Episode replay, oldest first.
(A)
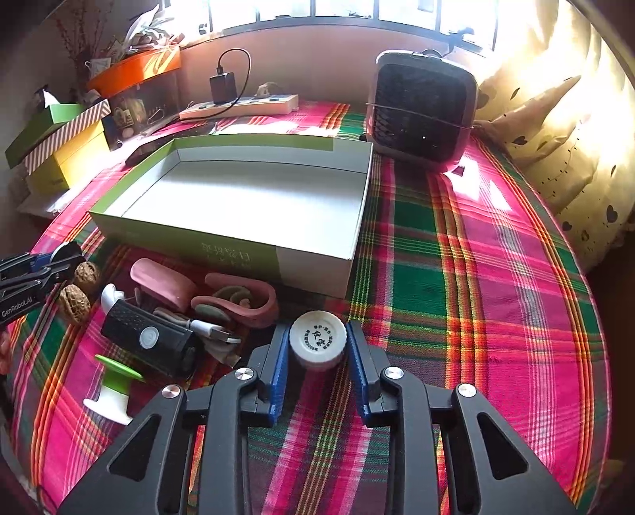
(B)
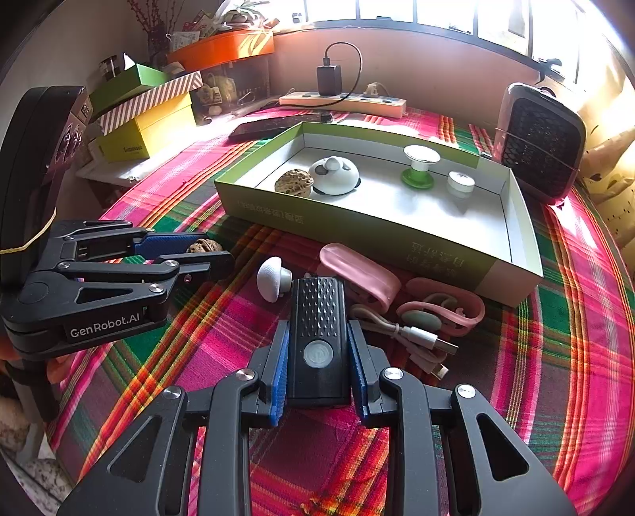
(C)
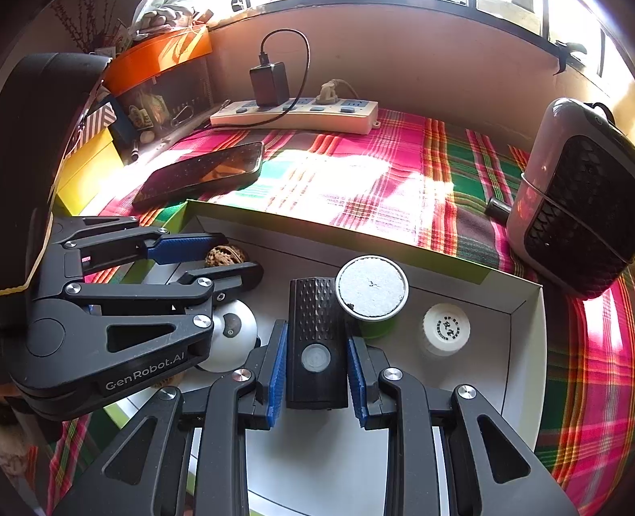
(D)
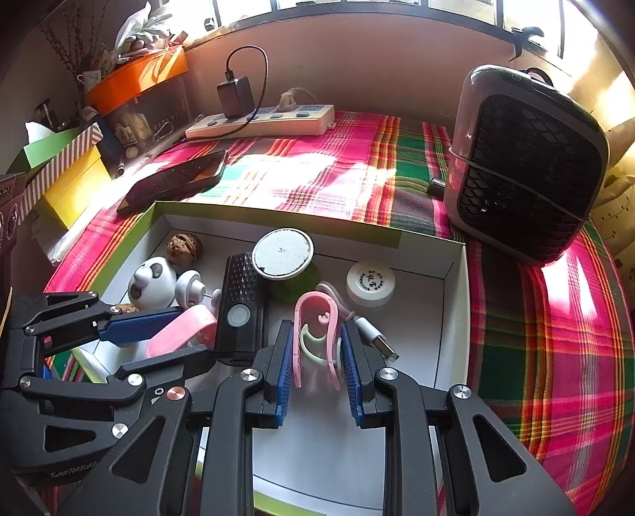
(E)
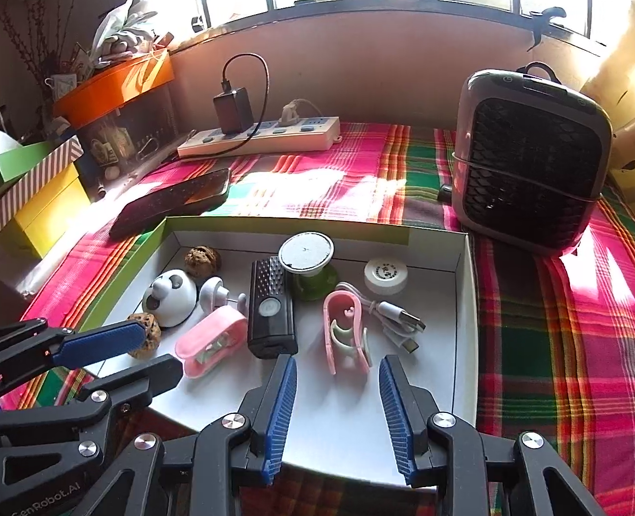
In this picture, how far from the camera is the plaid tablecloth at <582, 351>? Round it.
13 cm
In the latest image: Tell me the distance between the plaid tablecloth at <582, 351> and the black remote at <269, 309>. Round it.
20 cm
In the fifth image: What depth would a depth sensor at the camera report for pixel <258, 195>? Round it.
30 cm
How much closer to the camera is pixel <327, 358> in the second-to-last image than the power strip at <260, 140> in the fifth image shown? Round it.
28 cm
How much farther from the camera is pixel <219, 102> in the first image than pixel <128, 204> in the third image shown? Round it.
15 cm
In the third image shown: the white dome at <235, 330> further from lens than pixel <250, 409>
Yep
